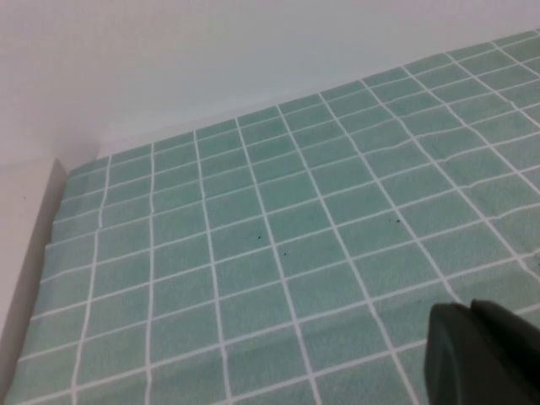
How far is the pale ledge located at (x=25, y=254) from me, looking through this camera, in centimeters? I'd estimate 40.7 cm.
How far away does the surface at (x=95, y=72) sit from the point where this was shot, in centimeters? Roughly 50.8 cm from the viewpoint.
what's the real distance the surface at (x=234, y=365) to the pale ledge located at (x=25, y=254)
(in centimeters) Best guess: 21.2 cm.
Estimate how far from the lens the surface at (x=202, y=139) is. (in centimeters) It's 51.8 cm away.
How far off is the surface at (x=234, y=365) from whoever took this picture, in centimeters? Looks like 29.6 cm.
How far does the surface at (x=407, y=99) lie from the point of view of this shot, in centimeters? I'd say 50.5 cm.
